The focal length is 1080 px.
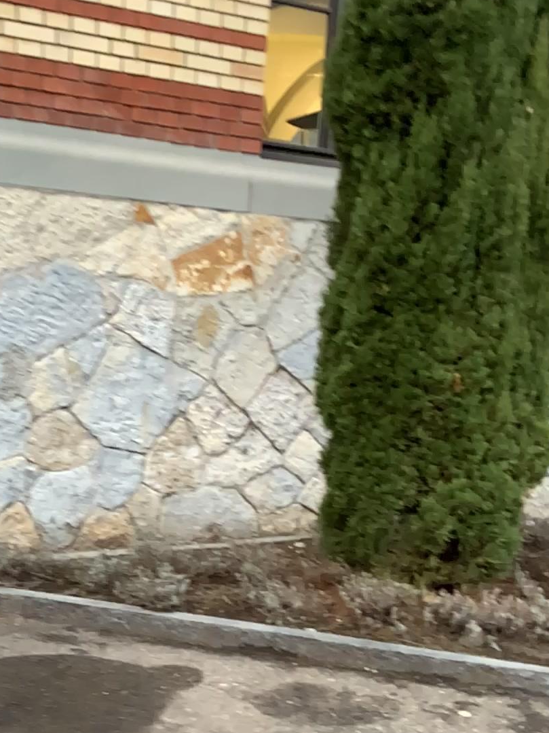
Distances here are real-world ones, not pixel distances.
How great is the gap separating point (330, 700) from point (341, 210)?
6.09 ft

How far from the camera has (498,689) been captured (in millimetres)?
3768

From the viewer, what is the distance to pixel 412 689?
3.75 metres

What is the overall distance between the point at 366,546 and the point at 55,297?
72.1 inches

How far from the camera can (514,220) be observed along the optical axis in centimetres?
412

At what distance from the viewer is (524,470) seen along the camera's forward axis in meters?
4.28

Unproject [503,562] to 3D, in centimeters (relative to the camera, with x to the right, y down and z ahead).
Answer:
(91, 78, 430)

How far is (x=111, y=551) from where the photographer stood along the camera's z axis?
463 cm

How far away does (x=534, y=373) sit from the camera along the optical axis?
4.23 metres

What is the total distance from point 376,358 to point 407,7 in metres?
1.29

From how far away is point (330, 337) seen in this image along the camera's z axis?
429 centimetres

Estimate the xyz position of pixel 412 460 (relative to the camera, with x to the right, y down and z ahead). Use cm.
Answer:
(53, 36, 416)

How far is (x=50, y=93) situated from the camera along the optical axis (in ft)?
16.2

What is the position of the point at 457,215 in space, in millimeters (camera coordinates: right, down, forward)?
(670, -549, 4054)

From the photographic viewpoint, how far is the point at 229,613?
435 centimetres

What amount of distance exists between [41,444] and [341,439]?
148cm

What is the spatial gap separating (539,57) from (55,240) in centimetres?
219
